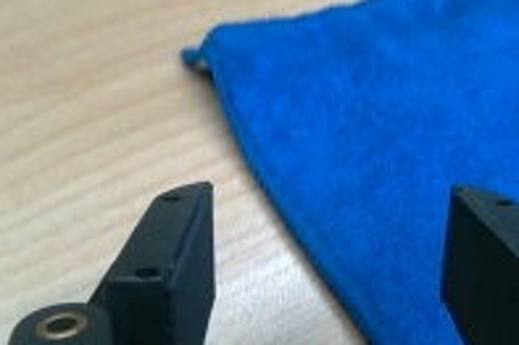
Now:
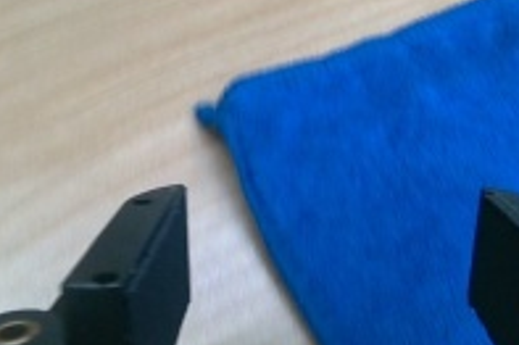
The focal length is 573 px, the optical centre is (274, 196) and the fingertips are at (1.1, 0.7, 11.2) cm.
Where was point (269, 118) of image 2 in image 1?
[247, 59]
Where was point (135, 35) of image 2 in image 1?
out of view
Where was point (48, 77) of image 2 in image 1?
[49, 25]
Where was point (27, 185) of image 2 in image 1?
[29, 105]
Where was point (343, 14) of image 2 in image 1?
out of view
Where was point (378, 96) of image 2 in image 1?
[343, 48]
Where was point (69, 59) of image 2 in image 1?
[68, 12]
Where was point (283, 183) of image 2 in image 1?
[259, 109]
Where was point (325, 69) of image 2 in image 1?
[296, 26]
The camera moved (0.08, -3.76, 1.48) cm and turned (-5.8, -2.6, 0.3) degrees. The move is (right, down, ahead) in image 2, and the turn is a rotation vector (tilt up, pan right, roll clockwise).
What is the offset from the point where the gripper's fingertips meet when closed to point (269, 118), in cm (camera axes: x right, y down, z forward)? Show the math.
Same point in image 1: (247, 59)
Lens distortion: small
Corrected for the turn = (247, 59) rotated by (5.8, 2.6, -0.3) degrees = (272, -4)
Parallax in y = -4 − 118 = -122 px
Pixels from centre = -4 − 196 = -200 px
Depth = (focal length × move down − pixels from centre × move ahead) ÷ parallax = (573 × (-3.76) − (-200) × 1.48) ÷ (-122) = (-2154.48 − (-296)) ÷ (-122) = -1858.48 ÷ (-122) = 15.2 cm
Right of the camera = (x − centre x) × depth ÷ focal length = (269 − 274) × 15.2 ÷ 573 = -0.1 cm
Down from the camera = (y − centre y) × depth ÷ focal length = (118 − 196) × 15.2 ÷ 573 = -2.1 cm
Offset = (right, down, depth) − fingertips = (-0.1, -2.1, 15.2) − (1.1, 0.7, 11.2) = (-1.2, -2.8, 4.0) cm
Is that point where the fingertips would close? no
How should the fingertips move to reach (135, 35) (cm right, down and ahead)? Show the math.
Same point in image 1: out of view, so can't triangulate
Depth ≈ 17.3 cm
Right of the camera = (x − centre x) × depth ÷ focal length = (135 − 274) × 17.3 ÷ 573 = -4.2 cm
Down from the camera = (y − centre y) × depth ÷ focal length = (35 − 196) × 17.3 ÷ 573 = -4.9 cm
Offset = (right, down, depth) − fingertips = (-4.2, -4.9, 17.3) − (1.1, 0.7, 11.2) = (-5.3, -5.6, 6.1) cm
Is that point where the fingertips would close? no
